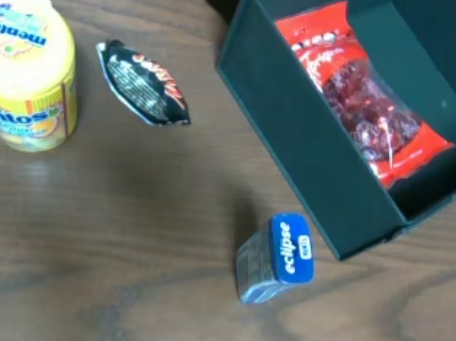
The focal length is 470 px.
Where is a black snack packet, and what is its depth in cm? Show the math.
Pixel: (141, 81)
Edges: (98, 45), (187, 124)
Size in pixels = √((187 - 98)² + (124 - 45)²) = 119 px
Physical size ≈ 8.4 cm
Depth = focal length · physical size / size in pixels = 470 · 8.4 / 119 = 33.2 cm
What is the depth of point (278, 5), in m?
0.335
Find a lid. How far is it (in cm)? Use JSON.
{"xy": [16, 37], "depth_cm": 23.6}
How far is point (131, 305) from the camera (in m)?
0.305
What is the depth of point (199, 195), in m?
0.337
